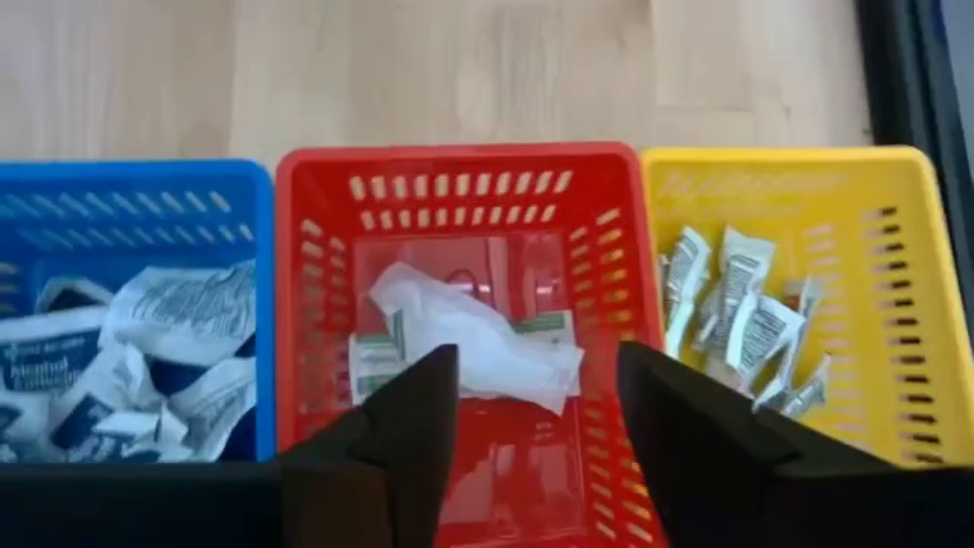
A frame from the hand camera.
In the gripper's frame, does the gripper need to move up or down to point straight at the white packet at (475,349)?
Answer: Down.
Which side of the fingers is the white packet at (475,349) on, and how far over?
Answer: 0.015 meters left.
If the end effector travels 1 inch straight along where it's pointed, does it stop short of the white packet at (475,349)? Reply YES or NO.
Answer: YES.
